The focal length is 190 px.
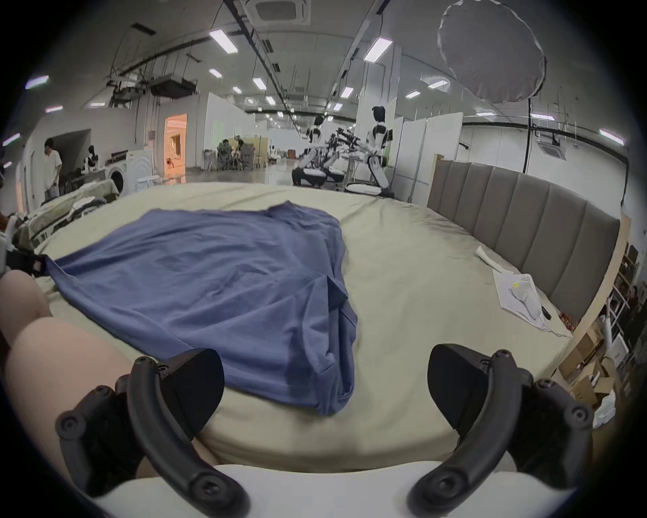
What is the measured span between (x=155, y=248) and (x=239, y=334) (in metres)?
0.307

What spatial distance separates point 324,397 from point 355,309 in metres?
0.142

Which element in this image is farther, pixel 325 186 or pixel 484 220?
pixel 325 186

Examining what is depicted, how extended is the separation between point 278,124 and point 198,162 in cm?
358.3

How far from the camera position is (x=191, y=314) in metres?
0.178

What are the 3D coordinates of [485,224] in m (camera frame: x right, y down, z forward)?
(0.713, -0.154, 0.641)

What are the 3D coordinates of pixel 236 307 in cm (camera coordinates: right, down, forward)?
(-10.2, 5.6, 20.5)

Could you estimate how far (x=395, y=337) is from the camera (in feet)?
0.702

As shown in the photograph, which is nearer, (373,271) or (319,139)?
(373,271)

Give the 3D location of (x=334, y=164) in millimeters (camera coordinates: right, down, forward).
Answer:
(328, -2756, 5160)

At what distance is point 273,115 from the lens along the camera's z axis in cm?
640.6

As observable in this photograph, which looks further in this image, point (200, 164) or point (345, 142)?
point (200, 164)

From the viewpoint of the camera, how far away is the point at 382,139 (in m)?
2.147

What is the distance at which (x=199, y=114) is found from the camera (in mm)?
4699

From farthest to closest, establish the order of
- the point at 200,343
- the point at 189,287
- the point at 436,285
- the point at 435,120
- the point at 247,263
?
1. the point at 435,120
2. the point at 436,285
3. the point at 247,263
4. the point at 189,287
5. the point at 200,343

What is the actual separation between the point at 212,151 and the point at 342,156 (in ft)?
16.545

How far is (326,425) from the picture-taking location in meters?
0.118

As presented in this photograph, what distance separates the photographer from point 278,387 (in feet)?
0.444

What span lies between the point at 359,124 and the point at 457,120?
13.662 ft

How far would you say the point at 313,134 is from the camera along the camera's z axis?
338.0 cm

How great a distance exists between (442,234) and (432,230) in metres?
0.046

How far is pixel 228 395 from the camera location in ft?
0.410

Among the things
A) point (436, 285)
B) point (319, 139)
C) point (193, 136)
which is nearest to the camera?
point (436, 285)
